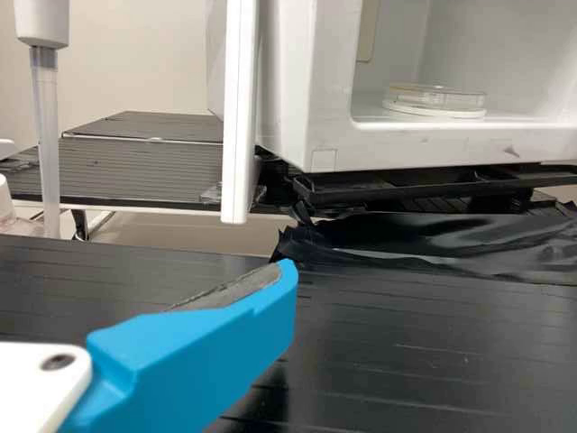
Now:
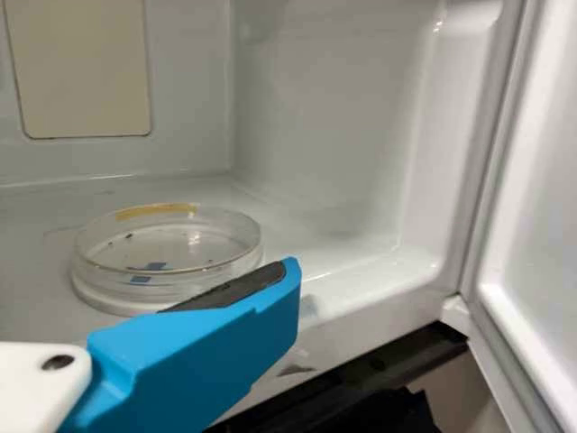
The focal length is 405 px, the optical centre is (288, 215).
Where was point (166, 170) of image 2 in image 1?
[373, 88]
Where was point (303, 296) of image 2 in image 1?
[505, 121]
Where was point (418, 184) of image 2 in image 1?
[572, 73]
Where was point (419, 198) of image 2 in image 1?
[572, 81]
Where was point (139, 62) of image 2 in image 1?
[372, 12]
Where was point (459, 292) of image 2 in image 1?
out of view
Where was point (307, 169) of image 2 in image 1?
[486, 79]
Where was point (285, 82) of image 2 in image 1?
[474, 23]
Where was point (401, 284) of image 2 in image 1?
[559, 125]
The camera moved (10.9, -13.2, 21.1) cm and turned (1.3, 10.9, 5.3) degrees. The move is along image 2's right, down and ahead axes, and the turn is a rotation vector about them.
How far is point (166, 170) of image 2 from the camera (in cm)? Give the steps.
Same point in image 1: (373, 88)
Lens distortion: small
With the camera's turn undone = (373, 88) rotated by (-1.3, -10.9, -5.3) degrees = (283, 97)
Shift in x = 283 − 166 = 117 px
Pixels from centre = 283 − 288 = -5 px
Depth = (focal length × move right − pixels from centre × move ahead) / shift = (405 × 10.9 − (-5) × 21.1) / 117 = (4414.5 − (-105.5)) / 117 = 4520 / 117 = 38.6 cm
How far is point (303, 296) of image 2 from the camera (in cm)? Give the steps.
Same point in image 1: (505, 121)
Lens distortion: small
With the camera's turn undone = (505, 121) rotated by (-1.3, -10.9, -5.3) degrees = (405, 123)
Shift in y = 123 − 296 = -173 px
Pixels from centre = 123 − 215 = -92 px
Depth = (focal length × move down − pixels from centre × move ahead) / shift = (405 × (-13.2) − (-92) × 21.1) / (-173) = (-5346 − (-1941.2)) / (-173) = -3404.8 / (-173) = 19.7 cm
